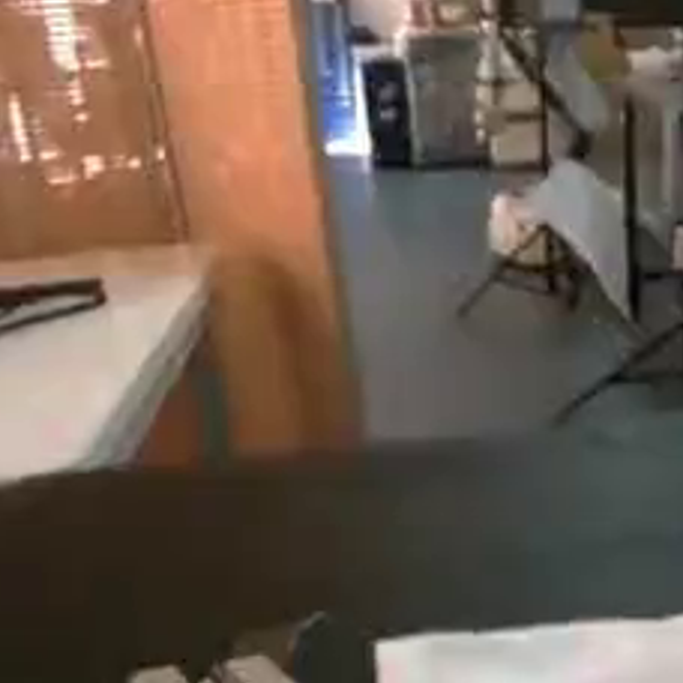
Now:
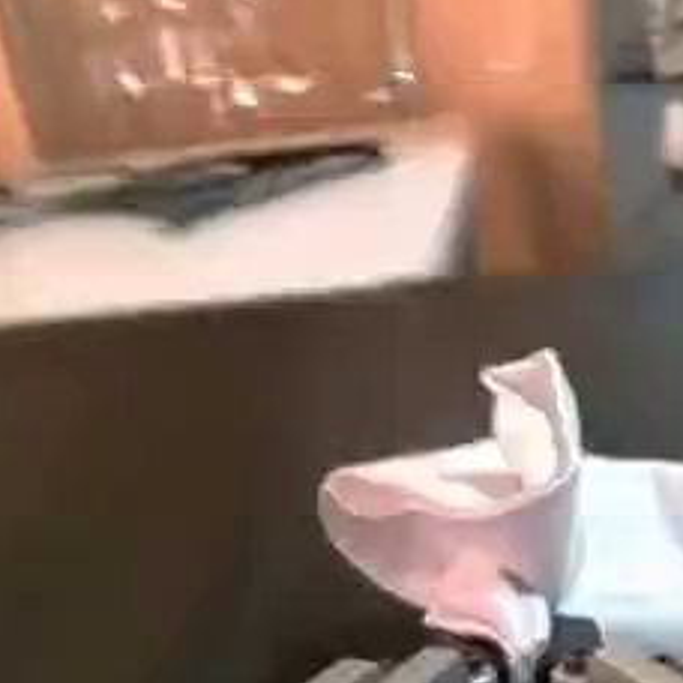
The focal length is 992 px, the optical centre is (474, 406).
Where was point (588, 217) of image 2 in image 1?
[333, 354]
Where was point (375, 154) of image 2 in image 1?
[99, 295]
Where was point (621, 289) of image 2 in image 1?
[261, 494]
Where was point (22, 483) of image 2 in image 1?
out of view
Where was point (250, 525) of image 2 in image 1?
out of view
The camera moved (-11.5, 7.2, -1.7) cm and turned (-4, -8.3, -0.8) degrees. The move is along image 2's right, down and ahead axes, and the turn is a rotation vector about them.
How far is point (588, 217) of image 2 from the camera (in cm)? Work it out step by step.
Match in image 1: (333, 354)
Lens distortion: small
With the camera's turn undone = (333, 354) rotated by (4, 8.3, 0.8) degrees = (478, 284)
Parallax in x = 478 - 588 = -110 px
Pixels from centre = 478 - 474 = 4 px
Depth = (focal length * move right - pixels from centre * move ahead) / parallax = (992 * (-11.5) - 4 * (-1.7)) / (-110) = (-11408 - (-6.8)) / (-110) = -11401.2 / (-110) = 103.6 cm
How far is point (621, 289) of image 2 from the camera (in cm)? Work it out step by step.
Match in image 1: (261, 494)
Lens distortion: small
With the camera's turn undone = (261, 494) rotated by (4, 8.3, 0.8) degrees = (408, 421)
Parallax in x = 408 - 621 = -213 px
Pixels from centre = 408 - 474 = -66 px
Depth = (focal length * move right - pixels from centre * move ahead) / parallax = (992 * (-11.5) - (-66) * (-1.7)) / (-213) = (-11408 - 112.2) / (-213) = -11520.2 / (-213) = 54.1 cm
